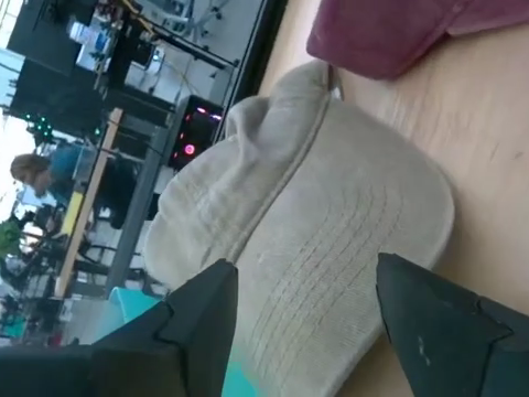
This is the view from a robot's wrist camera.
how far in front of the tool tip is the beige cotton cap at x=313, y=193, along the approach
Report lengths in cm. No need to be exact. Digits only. 5
